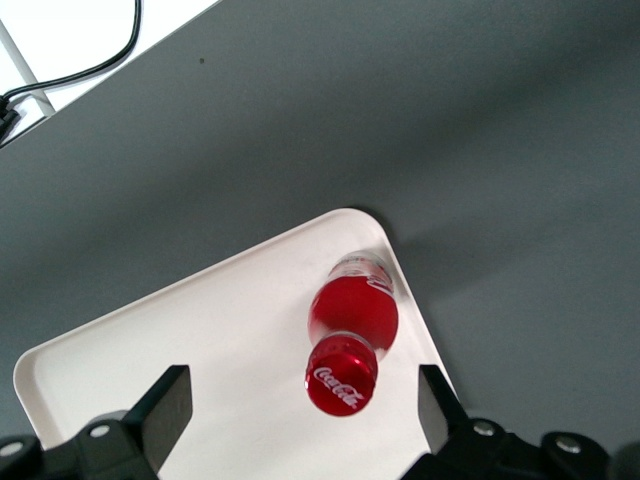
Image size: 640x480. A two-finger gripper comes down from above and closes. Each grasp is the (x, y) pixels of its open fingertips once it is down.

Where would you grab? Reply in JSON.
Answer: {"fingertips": [[289, 343], [399, 360]]}

